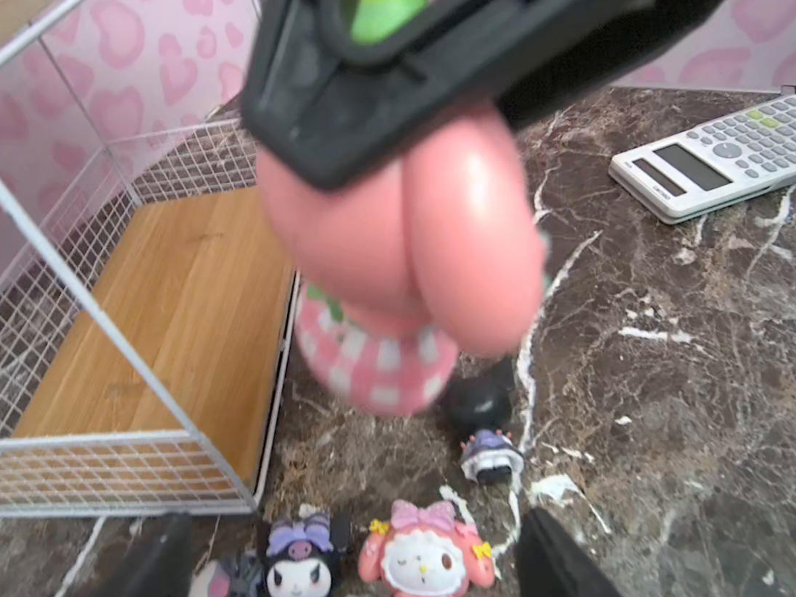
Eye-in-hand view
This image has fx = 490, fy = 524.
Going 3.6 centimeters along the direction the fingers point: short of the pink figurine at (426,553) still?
Yes
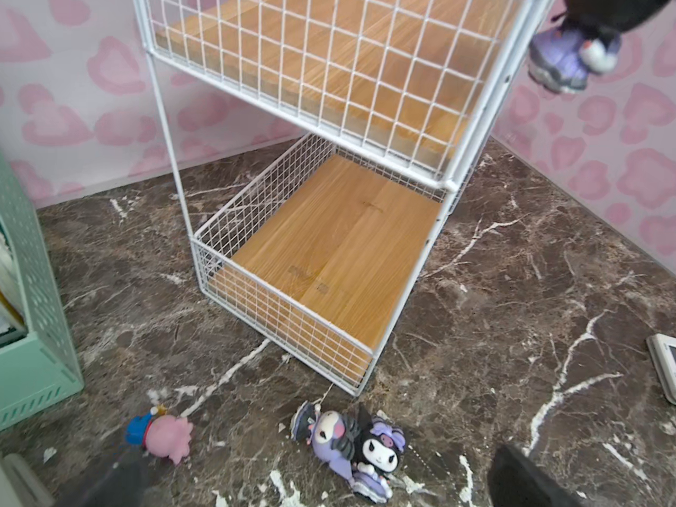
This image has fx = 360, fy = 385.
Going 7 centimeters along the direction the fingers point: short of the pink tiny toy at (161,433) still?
Yes
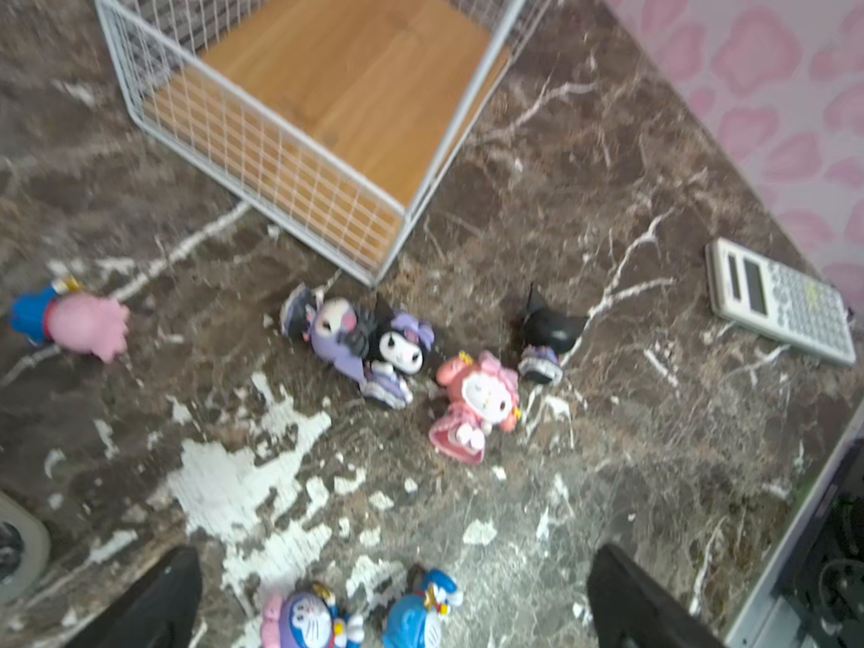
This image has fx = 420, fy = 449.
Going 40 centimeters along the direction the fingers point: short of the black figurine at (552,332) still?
No
